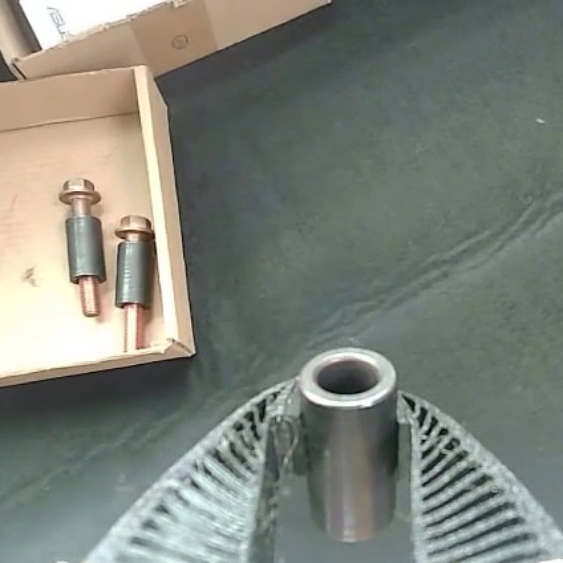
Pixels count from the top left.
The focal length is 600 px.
Before I do anything, I need to know how wide the smooth grey gripped sleeve at pixel (348, 473) is. Measure in centimetres. Just the number.
Answer: 2.0
Whats the length of the smooth grey gripped sleeve at pixel (348, 473)
Measure in centimetres. Just the number.
Answer: 4.2
I'd like the distance from the camera to the smooth grey gripped sleeve at pixel (348, 473). Measure in centimetres. Just the number.
Answer: 12.0
Estimate, in the real 3D scene, the distance from the smooth grey gripped sleeve at pixel (348, 473) to the cardboard box at pixel (160, 171). Measure in centimetres. Just the number.
Answer: 23.7
